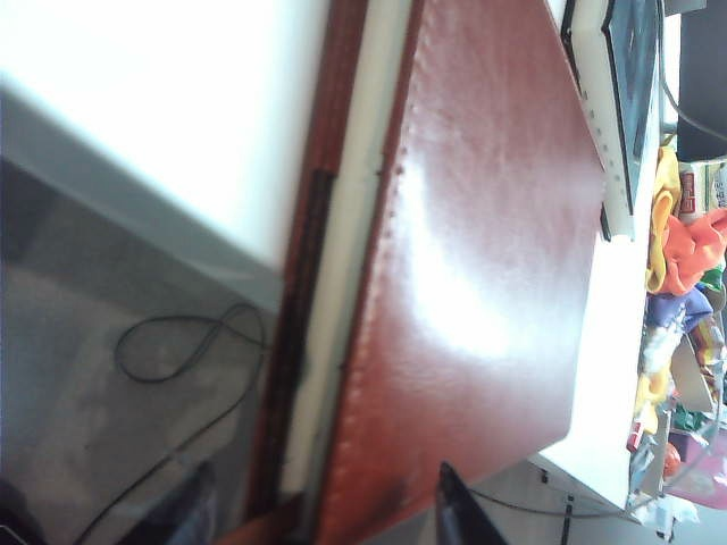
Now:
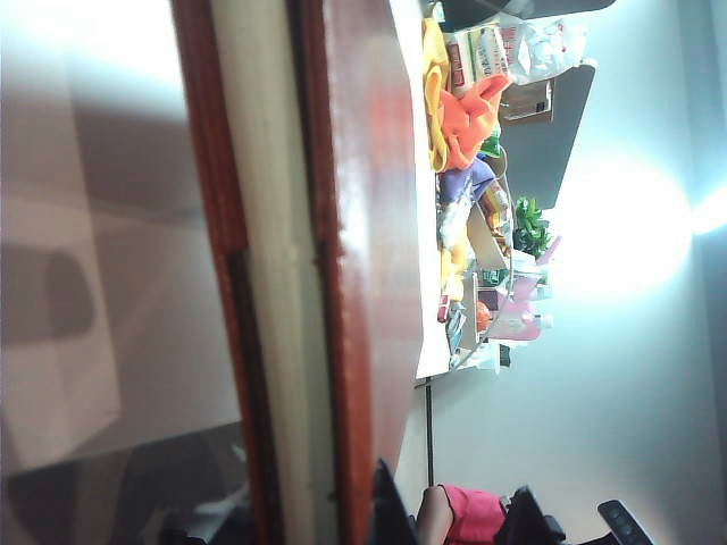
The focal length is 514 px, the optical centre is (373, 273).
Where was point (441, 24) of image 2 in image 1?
[676, 153]
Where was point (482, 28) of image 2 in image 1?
[721, 163]
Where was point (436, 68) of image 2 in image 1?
[667, 193]
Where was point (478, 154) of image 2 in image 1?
[697, 284]
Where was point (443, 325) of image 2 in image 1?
[630, 454]
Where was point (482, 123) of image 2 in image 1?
[708, 252]
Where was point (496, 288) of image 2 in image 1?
[692, 435]
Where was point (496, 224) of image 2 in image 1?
[708, 361]
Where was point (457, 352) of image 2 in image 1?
[636, 492]
